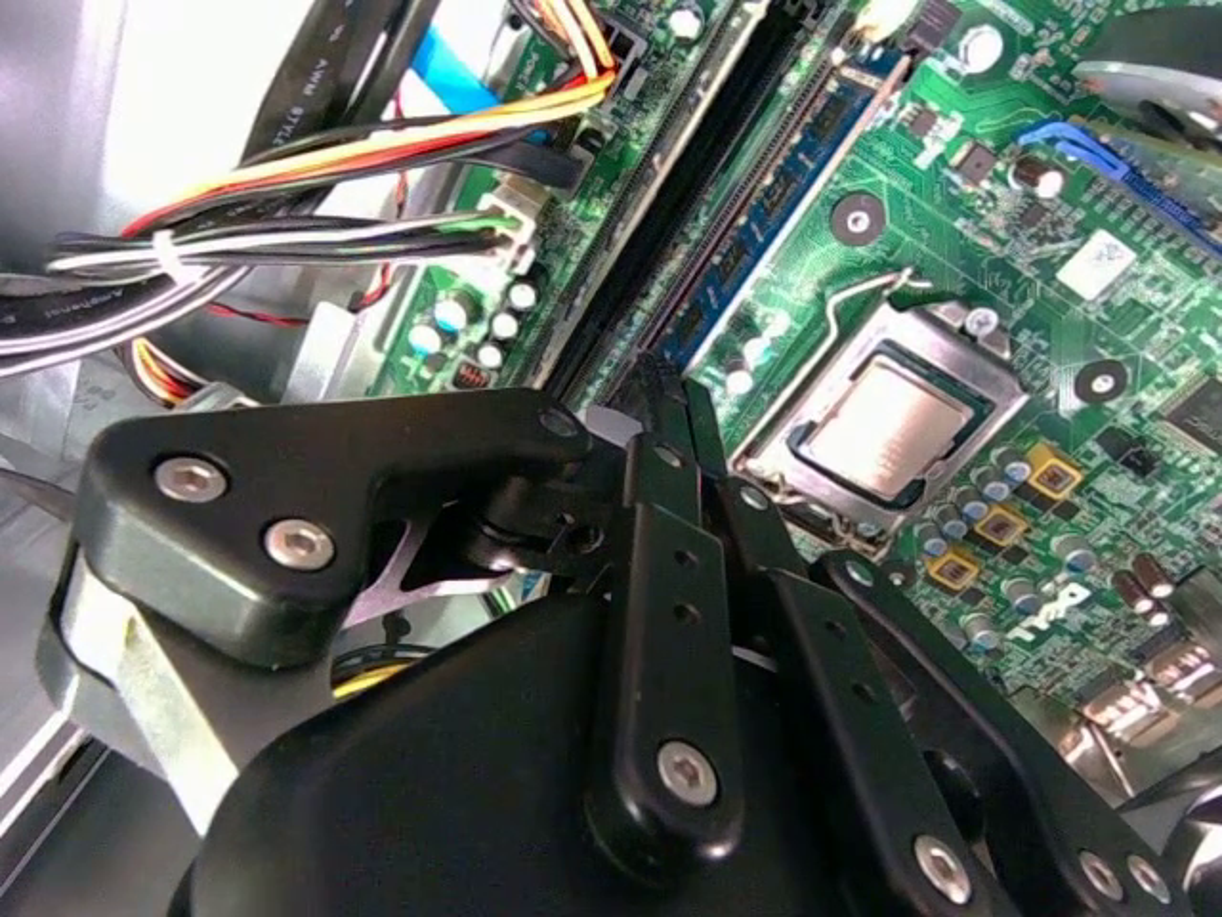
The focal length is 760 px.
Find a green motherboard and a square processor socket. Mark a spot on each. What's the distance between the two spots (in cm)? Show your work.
Green motherboard: pixel (923, 218), depth ≈ 16.6 cm
Square processor socket: pixel (892, 425), depth ≈ 18.7 cm
Offset in the image plane ≈ 4.5 cm
Depth offset = 18.7 − 16.6 = 2.1 cm
Straight-line distance = √(offset in the image plane² + depth offset²) = √(4.5² + 2.1²) = 5.0 cm
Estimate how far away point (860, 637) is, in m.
0.096
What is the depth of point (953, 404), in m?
0.184
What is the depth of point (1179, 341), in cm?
17.6
